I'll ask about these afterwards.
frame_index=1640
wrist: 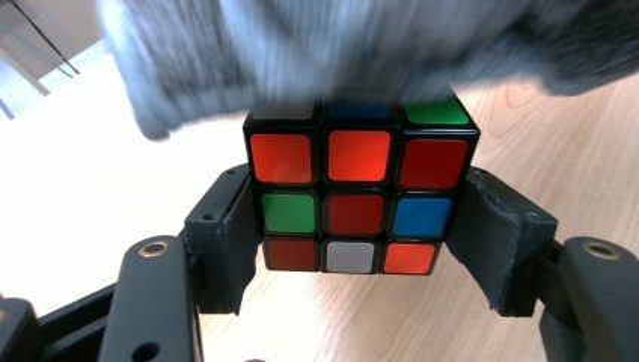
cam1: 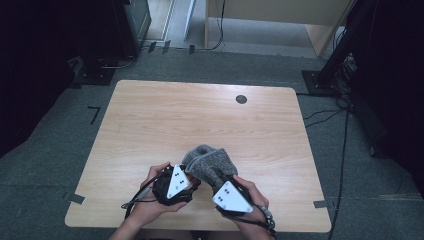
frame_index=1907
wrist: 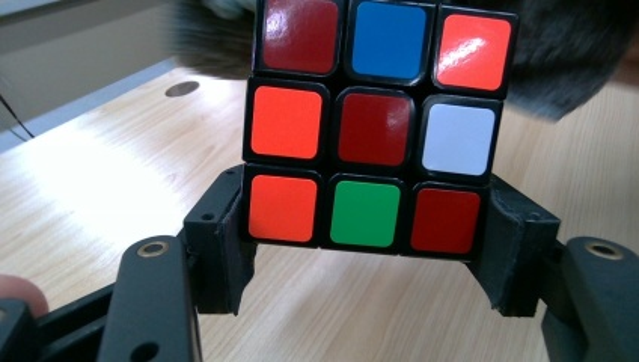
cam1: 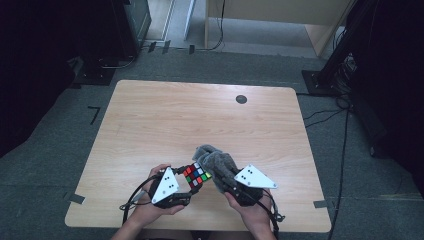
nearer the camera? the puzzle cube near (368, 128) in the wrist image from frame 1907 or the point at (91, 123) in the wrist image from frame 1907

The puzzle cube near (368, 128) in the wrist image from frame 1907.

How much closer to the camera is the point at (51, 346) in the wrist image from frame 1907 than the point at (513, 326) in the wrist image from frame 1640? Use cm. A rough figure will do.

9 centimetres.

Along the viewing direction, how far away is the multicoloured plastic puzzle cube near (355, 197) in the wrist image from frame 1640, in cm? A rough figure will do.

9 centimetres.

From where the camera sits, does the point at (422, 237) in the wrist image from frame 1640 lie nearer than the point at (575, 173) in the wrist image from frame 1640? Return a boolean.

True

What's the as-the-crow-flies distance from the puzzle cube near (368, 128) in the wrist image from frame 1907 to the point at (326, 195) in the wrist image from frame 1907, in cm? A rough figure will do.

2 centimetres.

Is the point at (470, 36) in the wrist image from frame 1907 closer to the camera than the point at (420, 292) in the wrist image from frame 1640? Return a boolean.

True

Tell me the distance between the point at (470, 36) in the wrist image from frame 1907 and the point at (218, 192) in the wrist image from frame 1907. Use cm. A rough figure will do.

7 centimetres.

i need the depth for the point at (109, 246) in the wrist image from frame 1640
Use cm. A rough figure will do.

23 centimetres.

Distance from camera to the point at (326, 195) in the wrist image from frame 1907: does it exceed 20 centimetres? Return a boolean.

False

